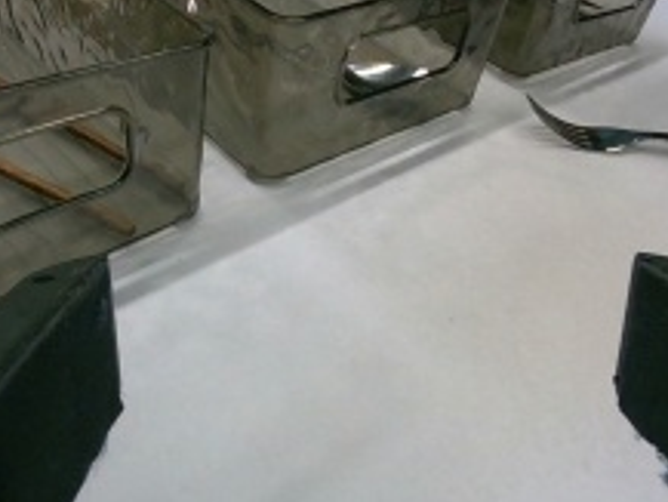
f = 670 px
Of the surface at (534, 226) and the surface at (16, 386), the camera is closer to the surface at (16, 386).
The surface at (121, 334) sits 218 mm from the camera.
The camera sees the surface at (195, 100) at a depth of 226 mm.
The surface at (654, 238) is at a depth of 307 mm.
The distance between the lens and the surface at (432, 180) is 313 mm.
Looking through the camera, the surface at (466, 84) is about 347 mm away.
